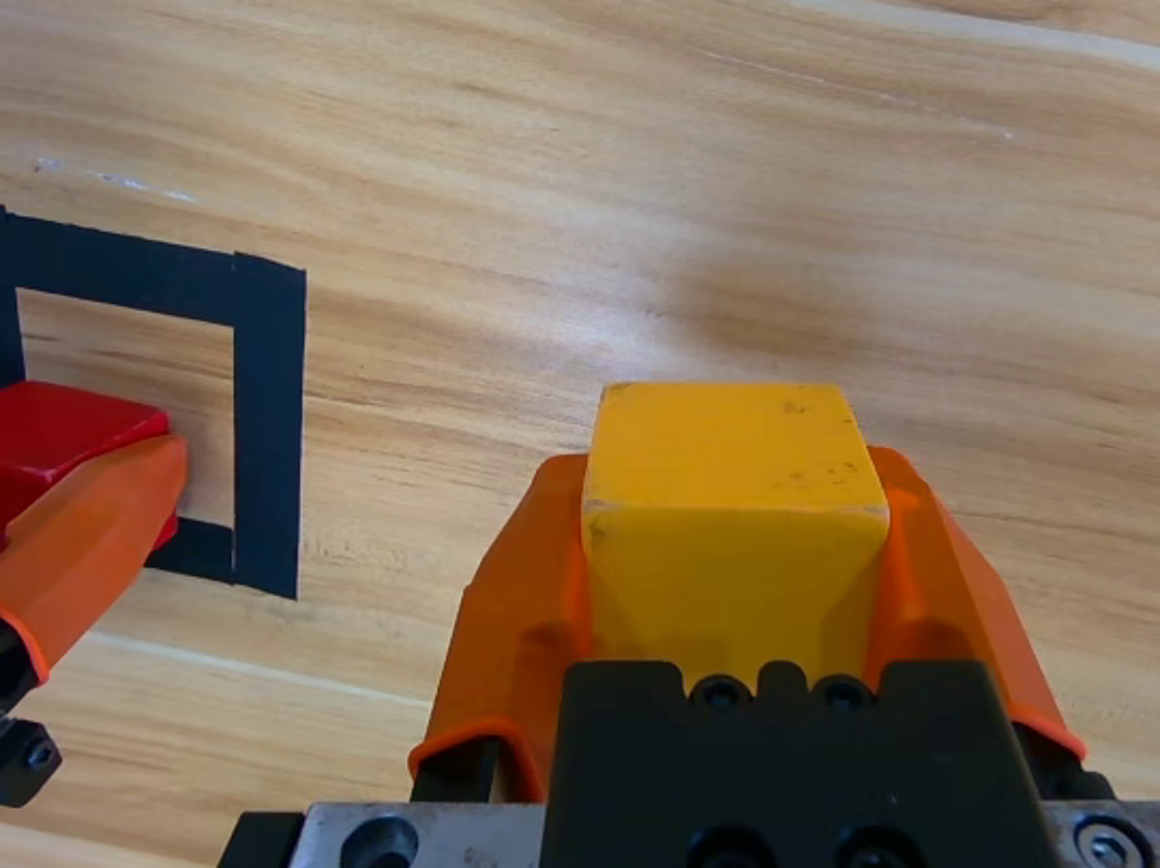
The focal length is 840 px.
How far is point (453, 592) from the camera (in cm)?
25.1
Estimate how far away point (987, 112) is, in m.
0.194
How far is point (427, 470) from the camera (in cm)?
23.8
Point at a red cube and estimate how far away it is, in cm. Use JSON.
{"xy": [65, 434], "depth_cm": 20.8}
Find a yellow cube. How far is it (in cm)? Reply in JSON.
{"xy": [734, 519], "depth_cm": 11.4}
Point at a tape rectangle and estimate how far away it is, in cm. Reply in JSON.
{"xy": [269, 425], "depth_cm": 23.7}
